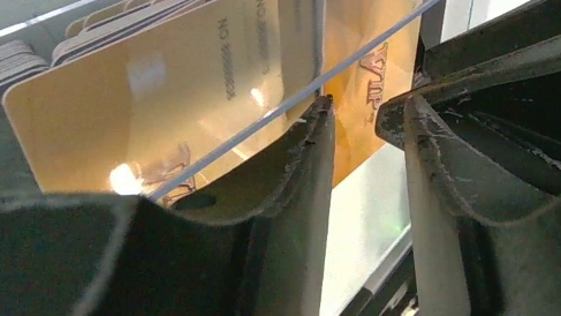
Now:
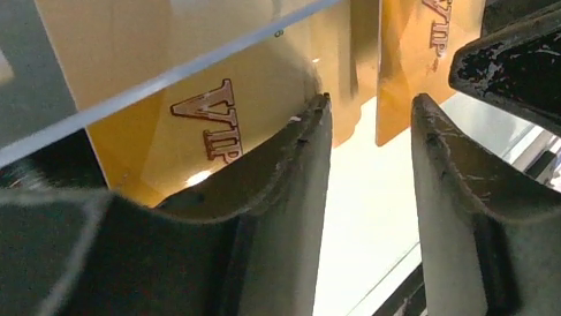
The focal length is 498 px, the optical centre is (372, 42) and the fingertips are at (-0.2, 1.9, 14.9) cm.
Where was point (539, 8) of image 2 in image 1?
[450, 72]
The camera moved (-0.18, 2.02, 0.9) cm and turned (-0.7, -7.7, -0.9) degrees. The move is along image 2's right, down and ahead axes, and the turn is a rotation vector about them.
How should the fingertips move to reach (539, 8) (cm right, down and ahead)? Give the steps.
Same point in image 1: (450, 72)
Lens distortion: small
Without the rotation = (450, 72) rotated by (0.7, 7.7, 0.9) degrees = (520, 69)
Parallax in y = 69 − 8 = 61 px
Pixels from centre = 69 − 42 = 27 px
Depth = (focal length × move down − pixels from centre × move ahead) / parallax = (498 × 2.02 − 27 × 0.9) / 61 = (1005.96 − 24.3) / 61 = 981.66 / 61 = 16.1 cm
Right of the camera = (x − centre x) × depth / focal length = (539 − 372) × 16.1 / 498 = 5.4 cm
Down from the camera = (y − centre y) × depth / focal length = (8 − 42) × 16.1 / 498 = -1.1 cm
Offset = (right, down, depth) − fingertips = (5.4, -1.1, 16.1) − (-0.2, 1.9, 14.9) = (5.6, -3.0, 1.2) cm
Would the fingertips close on that exact spot? no
